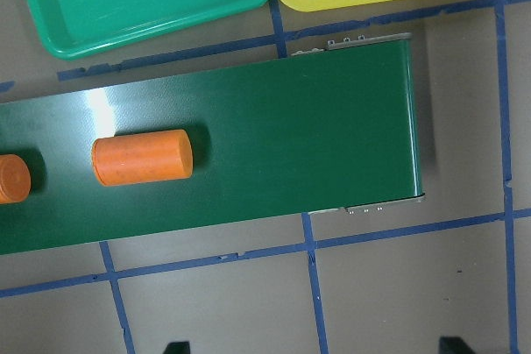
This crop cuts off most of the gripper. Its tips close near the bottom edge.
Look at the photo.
the smooth orange plastic cylinder at (x=159, y=155) approach-axis distance ahead of gripper - 21.6 cm
the smooth orange plastic cylinder at (x=159, y=155) in-plane fingertip correction - 12.3 cm to the left and 7.6 cm up
